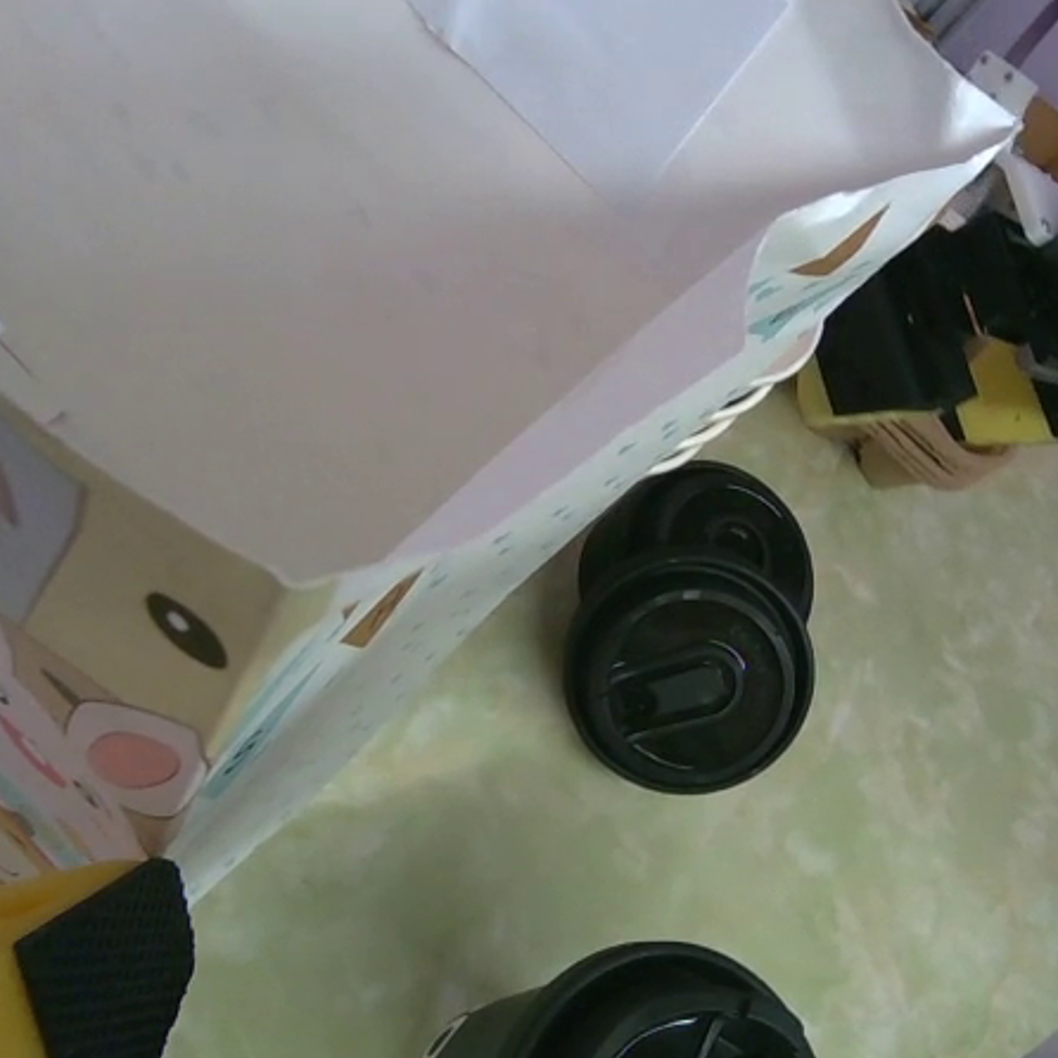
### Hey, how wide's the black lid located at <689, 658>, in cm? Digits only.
8.7

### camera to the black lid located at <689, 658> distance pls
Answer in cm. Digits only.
31.7

